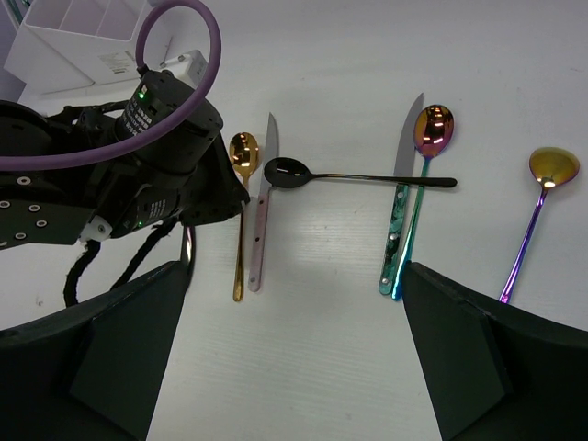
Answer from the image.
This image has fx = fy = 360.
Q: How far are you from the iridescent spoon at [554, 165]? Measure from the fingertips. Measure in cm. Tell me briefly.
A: Approximately 30.0 cm.
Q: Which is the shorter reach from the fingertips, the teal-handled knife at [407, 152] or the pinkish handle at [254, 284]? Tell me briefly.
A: It would be the pinkish handle.
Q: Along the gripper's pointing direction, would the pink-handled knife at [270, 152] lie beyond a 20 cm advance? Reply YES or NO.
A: YES
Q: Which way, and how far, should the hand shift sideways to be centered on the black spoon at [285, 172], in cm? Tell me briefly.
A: Something like 0.8 cm to the left.
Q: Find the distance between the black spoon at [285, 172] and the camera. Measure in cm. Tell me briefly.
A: 41.5 cm from the camera.
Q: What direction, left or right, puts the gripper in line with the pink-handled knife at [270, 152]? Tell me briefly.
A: Confirmed: left.
